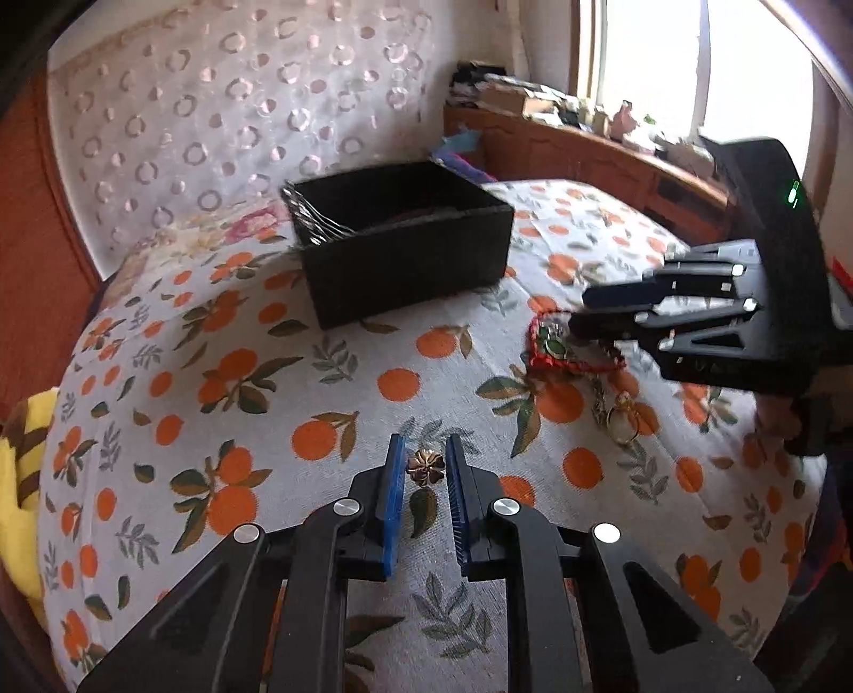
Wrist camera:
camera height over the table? 5.1 inches
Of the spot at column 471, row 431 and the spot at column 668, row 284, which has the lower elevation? The spot at column 471, row 431
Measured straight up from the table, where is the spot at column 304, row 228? 2.2 inches
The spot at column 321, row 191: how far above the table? 1.9 inches
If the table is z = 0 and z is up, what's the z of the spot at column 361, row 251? 1.9 inches
